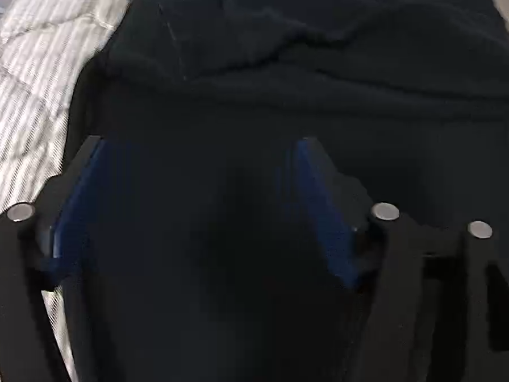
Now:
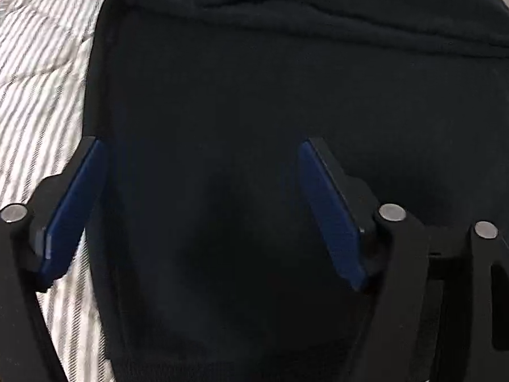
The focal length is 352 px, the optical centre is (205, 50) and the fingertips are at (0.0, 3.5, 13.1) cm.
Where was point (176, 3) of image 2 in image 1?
[164, 79]
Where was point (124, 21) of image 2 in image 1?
[103, 97]
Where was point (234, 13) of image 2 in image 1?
[231, 86]
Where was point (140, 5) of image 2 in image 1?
[122, 77]
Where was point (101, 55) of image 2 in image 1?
[77, 140]
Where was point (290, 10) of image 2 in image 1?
[295, 79]
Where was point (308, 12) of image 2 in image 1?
[315, 79]
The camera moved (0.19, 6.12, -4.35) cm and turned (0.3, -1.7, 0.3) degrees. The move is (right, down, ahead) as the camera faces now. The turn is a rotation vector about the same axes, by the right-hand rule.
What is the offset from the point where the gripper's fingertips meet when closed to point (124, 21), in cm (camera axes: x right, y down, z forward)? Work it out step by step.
In image 1: (103, 97)
Lens distortion: small
With the camera's turn undone = (103, 97) rotated by (-0.3, 1.7, -0.3) degrees = (114, 99)
Disparity in y = 99 - 21 = 78 px
Pixels from centre = 99 - 50 = 49 px
Depth = (focal length * move down - pixels from centre * move ahead) / disparity = (352 * 6.12 - 49 * (-4.35)) / 78 = (2154.24 - (-213.15)) / 78 = 2367.39 / 78 = 30.4 cm
Right of the camera: about -7.2 cm
Down from the camera: about -2.6 cm
Offset = (right, down, depth) - fingertips = (-7.2, -2.6, 30.4) - (0.0, 3.5, 13.1) = (-7.2, -6.1, 17.3) cm
Would the fingertips close on that exact spot? no
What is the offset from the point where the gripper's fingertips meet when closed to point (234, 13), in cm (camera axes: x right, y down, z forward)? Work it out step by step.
In image 1: (231, 86)
Lens distortion: small
With the camera's turn undone = (231, 86) rotated by (-0.3, 1.7, -0.3) degrees = (242, 88)
Disparity in y = 88 - 13 = 75 px
Pixels from centre = 88 - 50 = 38 px
Depth = (focal length * move down - pixels from centre * move ahead) / disparity = (352 * 6.12 - 38 * (-4.35)) / 75 = (2154.24 - (-165.3)) / 75 = 2319.54 / 75 = 30.9 cm
Right of the camera = (x - centre x) * depth / focal length = (234 - 205) * 30.9 / 352 = 2.5 cm
Down from the camera = (y - centre y) * depth / focal length = (13 - 50) * 30.9 / 352 = -3.2 cm
Offset = (right, down, depth) - fingertips = (2.5, -3.2, 30.9) - (0.0, 3.5, 13.1) = (2.5, -6.7, 17.8) cm
Would the fingertips close on that exact spot? no
